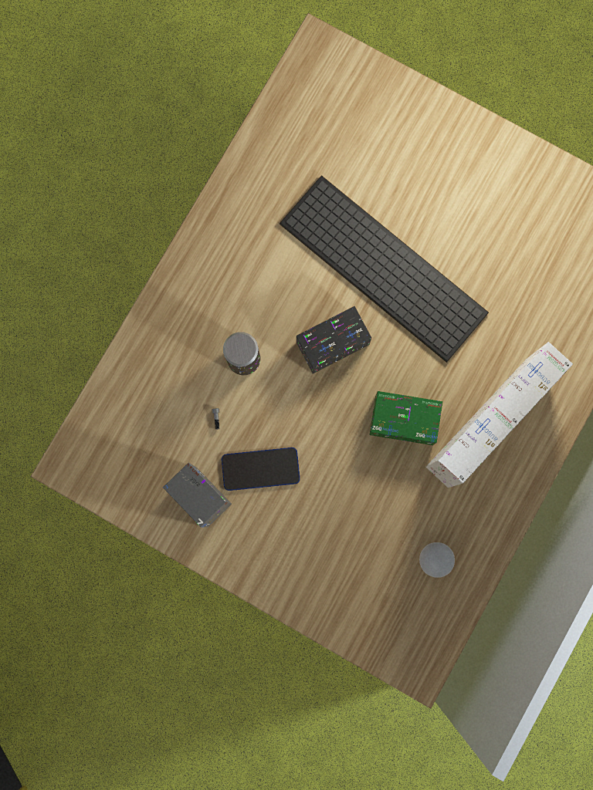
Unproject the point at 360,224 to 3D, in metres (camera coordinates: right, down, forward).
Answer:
(0.128, -0.339, 2.177)

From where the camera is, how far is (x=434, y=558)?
204.6cm

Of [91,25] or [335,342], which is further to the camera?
[91,25]

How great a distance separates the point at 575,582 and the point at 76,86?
2.06 metres

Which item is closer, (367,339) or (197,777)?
(367,339)

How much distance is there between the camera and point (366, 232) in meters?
2.17

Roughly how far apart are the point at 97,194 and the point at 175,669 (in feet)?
4.35

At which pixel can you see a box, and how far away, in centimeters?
(406,418), 208.2 centimeters

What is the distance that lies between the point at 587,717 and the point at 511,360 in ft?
4.02

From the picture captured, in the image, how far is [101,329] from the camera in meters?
3.03

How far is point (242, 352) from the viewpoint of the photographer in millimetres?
2039

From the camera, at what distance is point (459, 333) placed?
214.8 centimetres

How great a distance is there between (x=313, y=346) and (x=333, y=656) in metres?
1.15

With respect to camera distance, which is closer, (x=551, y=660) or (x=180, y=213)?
(x=551, y=660)

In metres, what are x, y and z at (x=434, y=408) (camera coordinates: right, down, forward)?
(0.263, 0.026, 2.084)

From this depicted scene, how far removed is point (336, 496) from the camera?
2.13 m

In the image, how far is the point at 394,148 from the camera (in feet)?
7.26

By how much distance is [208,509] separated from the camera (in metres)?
1.97
